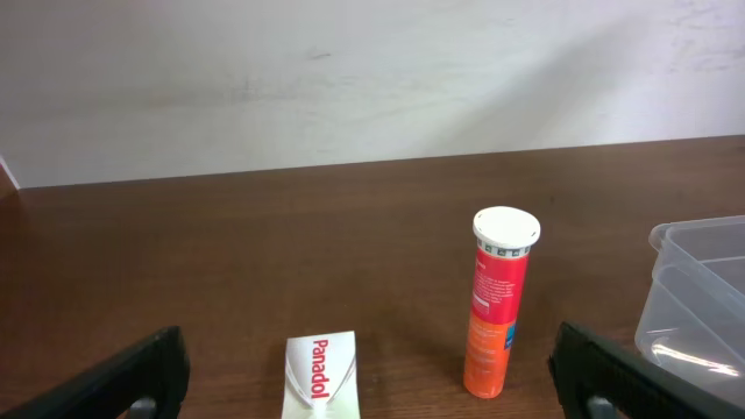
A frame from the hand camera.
Q1. which closer to fingertip, the box seen at [319, 355] or the white cap
A1. white cap

